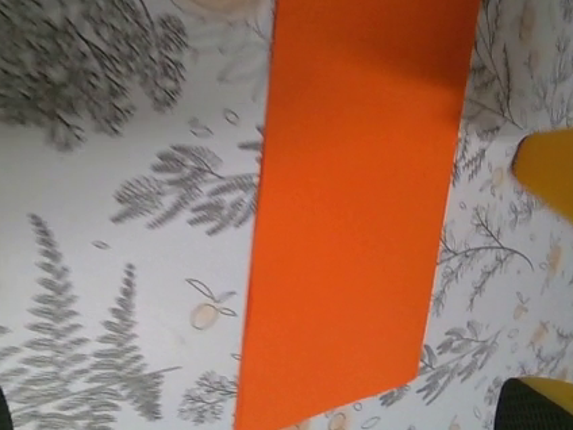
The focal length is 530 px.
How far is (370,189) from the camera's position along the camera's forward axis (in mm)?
191

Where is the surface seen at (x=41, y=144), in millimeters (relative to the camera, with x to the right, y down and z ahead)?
(-54, -16, 112)

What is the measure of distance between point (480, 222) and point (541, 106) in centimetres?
6.6

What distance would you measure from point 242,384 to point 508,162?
6.44 inches

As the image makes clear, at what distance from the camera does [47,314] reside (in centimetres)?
12.2

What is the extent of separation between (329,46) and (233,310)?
0.281 ft

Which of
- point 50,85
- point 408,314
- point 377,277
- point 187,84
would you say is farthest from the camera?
point 408,314

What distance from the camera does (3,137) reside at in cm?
10.7

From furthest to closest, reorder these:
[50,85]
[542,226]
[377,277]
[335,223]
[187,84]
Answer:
1. [542,226]
2. [377,277]
3. [335,223]
4. [187,84]
5. [50,85]

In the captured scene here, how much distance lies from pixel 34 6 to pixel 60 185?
39 millimetres

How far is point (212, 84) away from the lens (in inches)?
5.45

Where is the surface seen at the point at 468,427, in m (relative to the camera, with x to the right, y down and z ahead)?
(0.097, 0.114, 0.290)

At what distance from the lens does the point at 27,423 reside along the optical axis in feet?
0.41

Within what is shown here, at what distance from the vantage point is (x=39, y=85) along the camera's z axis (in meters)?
0.11

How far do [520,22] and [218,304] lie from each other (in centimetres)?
18.0

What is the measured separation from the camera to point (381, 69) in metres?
0.18

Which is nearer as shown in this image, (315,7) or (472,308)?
(315,7)

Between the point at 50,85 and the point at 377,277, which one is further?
the point at 377,277

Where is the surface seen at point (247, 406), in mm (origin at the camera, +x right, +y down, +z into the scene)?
(-13, 63, 174)

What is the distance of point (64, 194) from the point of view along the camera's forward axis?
118 millimetres

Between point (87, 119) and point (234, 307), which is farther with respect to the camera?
point (234, 307)

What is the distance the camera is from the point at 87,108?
118 mm

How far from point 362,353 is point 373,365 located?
0.035 ft
